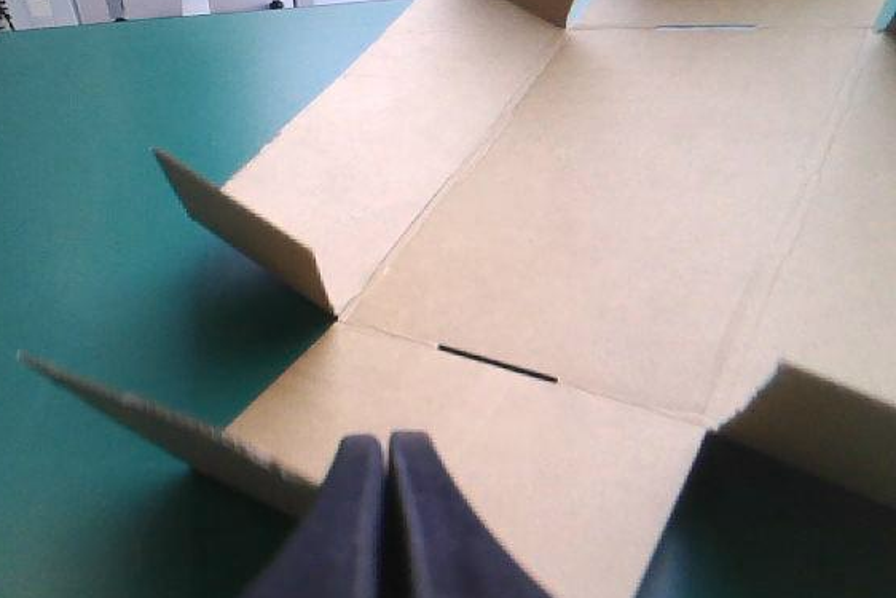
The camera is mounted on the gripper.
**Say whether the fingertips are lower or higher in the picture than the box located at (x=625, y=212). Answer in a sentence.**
The fingertips are lower in the picture.

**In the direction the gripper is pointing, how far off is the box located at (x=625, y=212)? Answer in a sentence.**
Projected onto the approach axis, the distance from the fingertips to the box located at (x=625, y=212) comes to 27.2 cm.

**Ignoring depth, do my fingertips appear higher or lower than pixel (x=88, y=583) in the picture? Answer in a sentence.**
The fingertips are higher in the picture.

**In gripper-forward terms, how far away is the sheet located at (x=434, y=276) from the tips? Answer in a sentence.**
For the fingertips to be even with the sheet located at (x=434, y=276), the arm must advance 26.5 cm.

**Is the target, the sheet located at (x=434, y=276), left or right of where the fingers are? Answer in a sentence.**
With the gripper as reference, the sheet located at (x=434, y=276) sits to the right.

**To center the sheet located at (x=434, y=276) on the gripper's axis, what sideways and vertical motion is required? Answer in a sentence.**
Aligning the claw with the sheet located at (x=434, y=276) in the gripper's own frame takes 2.8 cm to the right and 6.3 cm down.

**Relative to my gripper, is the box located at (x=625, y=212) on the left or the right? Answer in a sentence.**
Horizontally, the box located at (x=625, y=212) is offset from the gripper to the right.

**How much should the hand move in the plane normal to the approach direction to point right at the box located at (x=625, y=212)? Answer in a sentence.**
The alignment correction needed for the box located at (x=625, y=212) in gripper coordinates is 12.1 cm to the right and 3.2 cm down.

